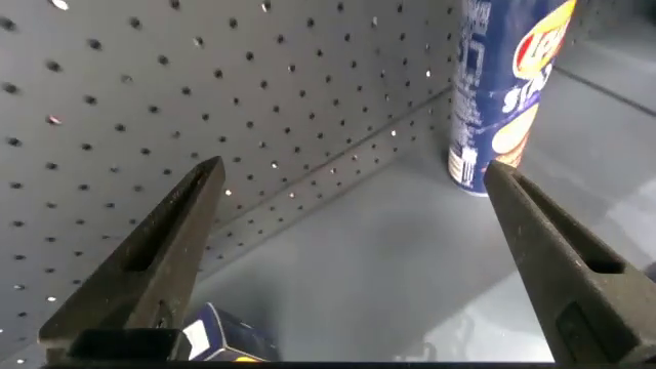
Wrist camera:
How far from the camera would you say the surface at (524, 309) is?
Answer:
Maybe 26.6 cm.
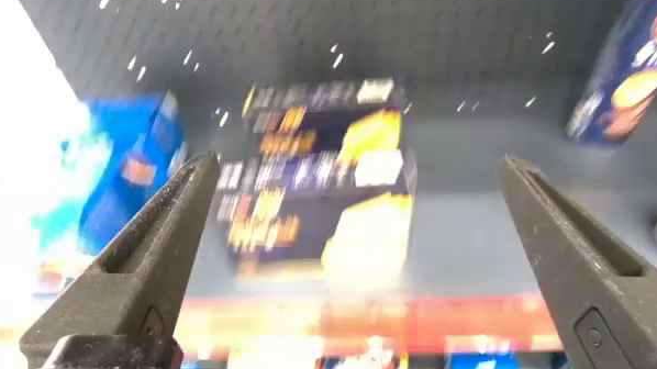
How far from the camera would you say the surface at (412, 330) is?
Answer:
Maybe 28.5 cm.
